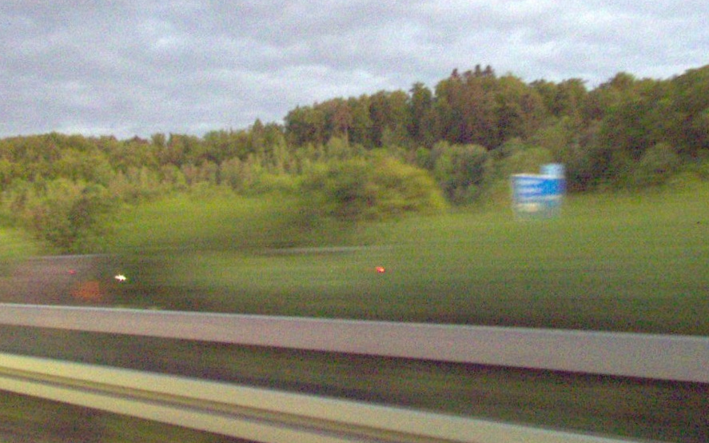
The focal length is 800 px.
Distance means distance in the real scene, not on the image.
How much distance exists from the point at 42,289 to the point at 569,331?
9219mm

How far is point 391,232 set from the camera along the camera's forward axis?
5.87 meters

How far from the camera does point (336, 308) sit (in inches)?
201

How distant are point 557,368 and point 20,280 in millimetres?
8732

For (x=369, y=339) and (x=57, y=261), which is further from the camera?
(x=57, y=261)

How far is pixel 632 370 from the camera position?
3.43 meters

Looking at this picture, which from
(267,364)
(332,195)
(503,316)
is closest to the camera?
(503,316)

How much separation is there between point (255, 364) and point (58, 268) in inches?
167

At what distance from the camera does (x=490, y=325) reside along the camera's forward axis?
13.7ft

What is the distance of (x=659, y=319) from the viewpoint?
3456 millimetres

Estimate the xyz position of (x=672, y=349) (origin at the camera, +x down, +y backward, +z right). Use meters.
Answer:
(0.52, -3.32, 1.31)

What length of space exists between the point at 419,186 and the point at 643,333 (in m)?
72.8

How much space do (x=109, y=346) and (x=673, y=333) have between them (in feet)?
20.6

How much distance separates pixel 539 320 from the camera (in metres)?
4.04

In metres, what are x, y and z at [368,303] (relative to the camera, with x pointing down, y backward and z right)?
(0.47, -4.73, 0.09)

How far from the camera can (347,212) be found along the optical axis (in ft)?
260

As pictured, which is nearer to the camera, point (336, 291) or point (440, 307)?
point (440, 307)

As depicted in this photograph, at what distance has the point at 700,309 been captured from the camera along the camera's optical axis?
345 cm

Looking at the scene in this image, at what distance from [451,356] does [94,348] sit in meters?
5.41

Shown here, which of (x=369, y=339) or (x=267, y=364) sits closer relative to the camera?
(x=369, y=339)

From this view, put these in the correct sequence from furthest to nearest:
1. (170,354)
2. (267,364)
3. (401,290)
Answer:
(267,364), (170,354), (401,290)

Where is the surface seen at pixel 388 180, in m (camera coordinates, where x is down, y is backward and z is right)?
(-3.78, -75.63, 3.21)

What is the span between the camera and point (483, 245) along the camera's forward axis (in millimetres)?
4469
